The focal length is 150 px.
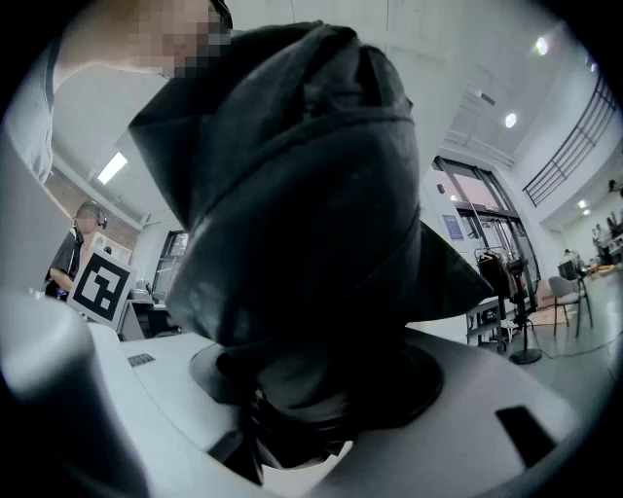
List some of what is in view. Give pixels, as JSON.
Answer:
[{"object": "umbrella", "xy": [303, 186]}]

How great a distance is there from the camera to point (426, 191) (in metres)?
2.114
